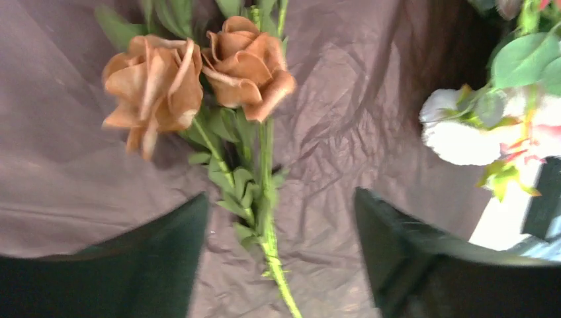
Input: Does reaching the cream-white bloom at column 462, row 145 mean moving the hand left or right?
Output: My answer: right.
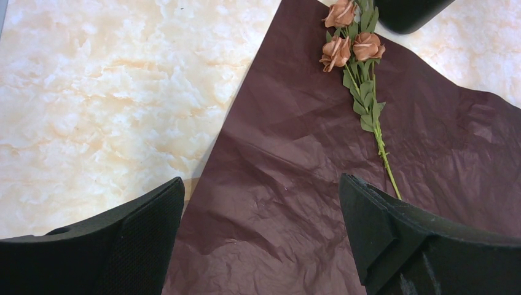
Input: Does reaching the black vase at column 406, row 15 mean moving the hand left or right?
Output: My answer: right.
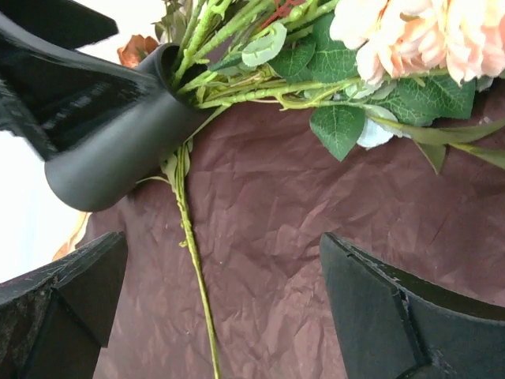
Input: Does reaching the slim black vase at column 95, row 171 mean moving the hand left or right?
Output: My answer: left.
